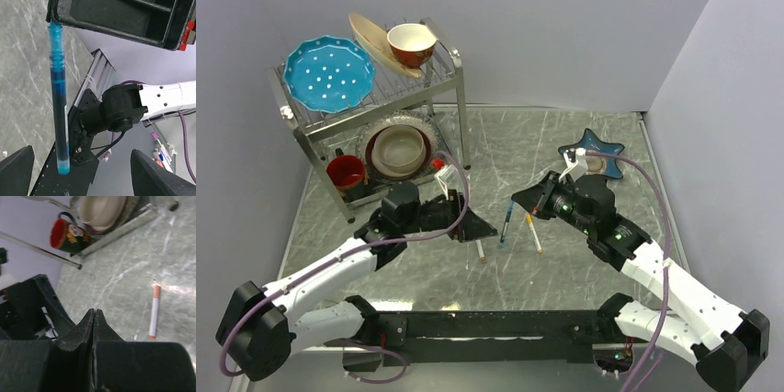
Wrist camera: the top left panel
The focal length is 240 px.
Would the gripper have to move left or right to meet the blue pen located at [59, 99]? Left
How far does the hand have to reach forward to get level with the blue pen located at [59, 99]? 0.027 metres
